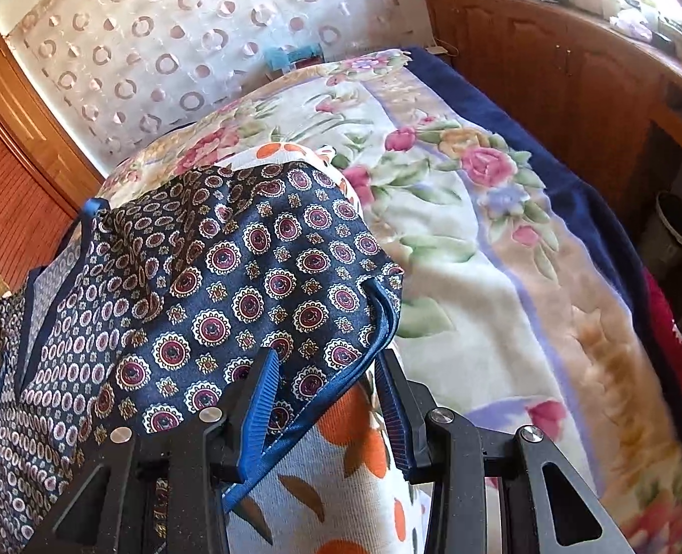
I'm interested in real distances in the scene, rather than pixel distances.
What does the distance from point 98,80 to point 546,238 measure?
2306 mm

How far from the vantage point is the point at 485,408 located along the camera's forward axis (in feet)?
1.033

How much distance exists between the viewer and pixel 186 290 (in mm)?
135

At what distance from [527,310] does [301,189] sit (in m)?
0.350

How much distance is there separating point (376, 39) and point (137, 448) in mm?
1972

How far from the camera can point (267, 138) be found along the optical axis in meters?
0.790

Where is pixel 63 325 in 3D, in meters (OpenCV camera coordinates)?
(-0.237, 0.042, 0.184)

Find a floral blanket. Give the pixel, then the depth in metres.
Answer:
(469, 219), 0.472 metres

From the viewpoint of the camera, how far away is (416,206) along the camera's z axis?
0.507 m

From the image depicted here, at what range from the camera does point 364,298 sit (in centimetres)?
13.6

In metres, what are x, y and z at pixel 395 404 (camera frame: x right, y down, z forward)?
(0.016, 0.036, 0.083)

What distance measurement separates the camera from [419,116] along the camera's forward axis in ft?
2.187

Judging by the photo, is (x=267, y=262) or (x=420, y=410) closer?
(x=420, y=410)

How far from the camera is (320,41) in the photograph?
139.4 cm

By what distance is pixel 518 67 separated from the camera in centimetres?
89.9

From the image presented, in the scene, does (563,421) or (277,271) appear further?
(563,421)

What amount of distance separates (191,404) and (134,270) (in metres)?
0.126

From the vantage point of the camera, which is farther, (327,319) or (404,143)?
(404,143)
